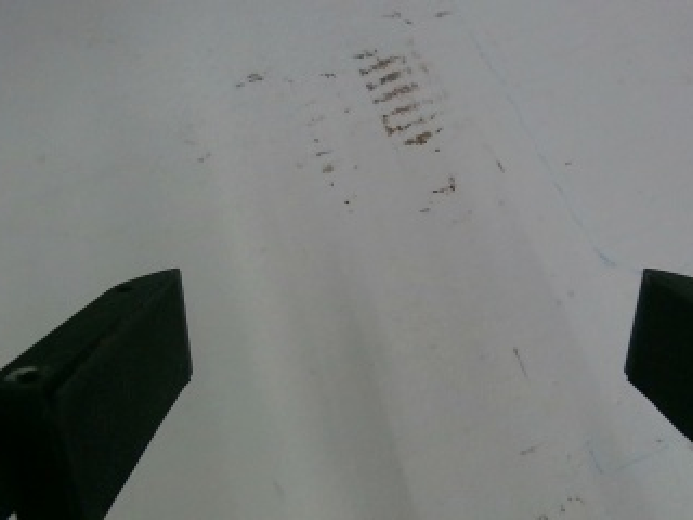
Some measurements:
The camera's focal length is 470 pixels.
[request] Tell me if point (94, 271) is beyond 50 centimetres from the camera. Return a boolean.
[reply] False
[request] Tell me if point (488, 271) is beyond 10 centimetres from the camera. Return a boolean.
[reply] True
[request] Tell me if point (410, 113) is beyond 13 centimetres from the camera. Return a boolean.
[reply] True
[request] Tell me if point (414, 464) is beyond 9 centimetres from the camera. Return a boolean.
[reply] True
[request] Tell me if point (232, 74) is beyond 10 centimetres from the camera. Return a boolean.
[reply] True
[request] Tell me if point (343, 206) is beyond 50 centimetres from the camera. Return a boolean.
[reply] False
